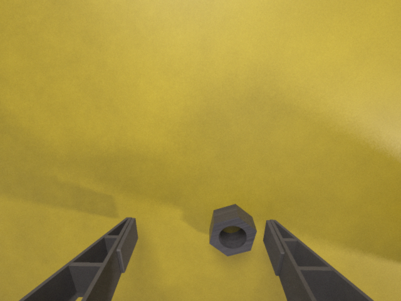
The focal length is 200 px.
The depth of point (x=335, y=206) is 12.3 cm.
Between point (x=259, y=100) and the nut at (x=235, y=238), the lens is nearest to point (x=259, y=100).
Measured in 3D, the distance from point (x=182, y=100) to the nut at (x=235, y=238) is 9.2 cm.
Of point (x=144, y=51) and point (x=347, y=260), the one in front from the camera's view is point (x=144, y=51).
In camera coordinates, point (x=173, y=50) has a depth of 10.0 cm.
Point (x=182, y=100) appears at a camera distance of 10.8 cm.
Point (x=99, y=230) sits 13.8 cm from the camera.
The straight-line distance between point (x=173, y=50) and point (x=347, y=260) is 17.5 cm.
